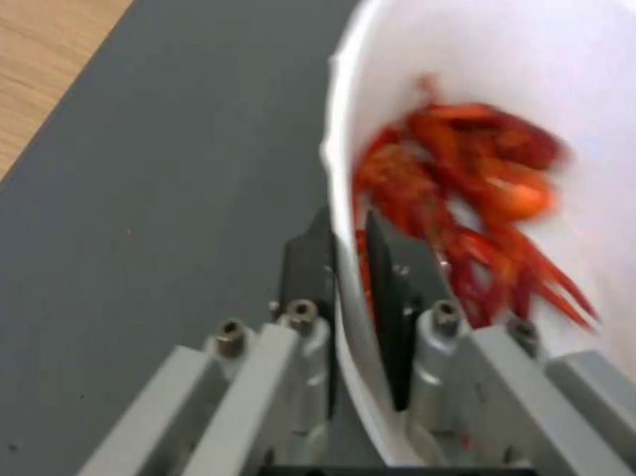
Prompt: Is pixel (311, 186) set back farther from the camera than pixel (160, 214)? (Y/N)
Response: Y

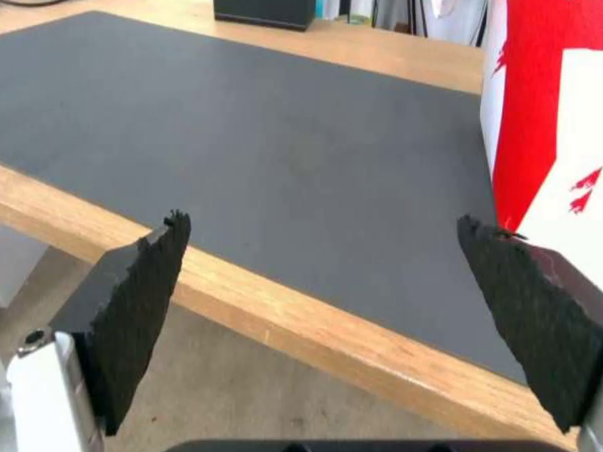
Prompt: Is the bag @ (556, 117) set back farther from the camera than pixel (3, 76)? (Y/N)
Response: N

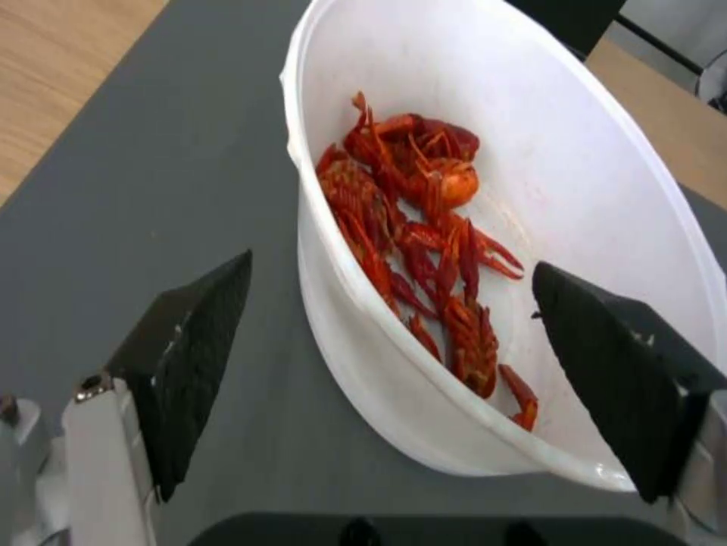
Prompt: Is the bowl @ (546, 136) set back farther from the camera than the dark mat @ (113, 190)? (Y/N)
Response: Y

